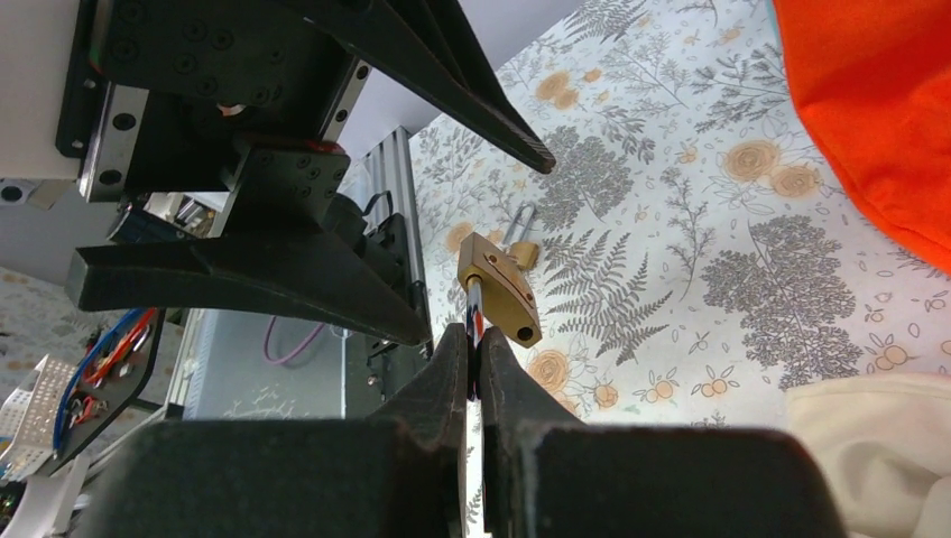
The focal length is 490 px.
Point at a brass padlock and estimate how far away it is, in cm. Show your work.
Position in the image: (509, 308)
Edge pixels: (464, 240), (536, 341)
Size in the image = √((536 − 464)² + (341 − 240)²) = 124 px
Physical size ≈ 4.4 cm
Distance from the camera = focal length × physical size / size in the image = 490 × 4.4 / 124 = 17.4 cm
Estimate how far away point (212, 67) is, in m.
0.14
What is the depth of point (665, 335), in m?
0.36
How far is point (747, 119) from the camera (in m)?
0.41
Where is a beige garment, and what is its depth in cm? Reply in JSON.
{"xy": [869, 420], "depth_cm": 22.3}
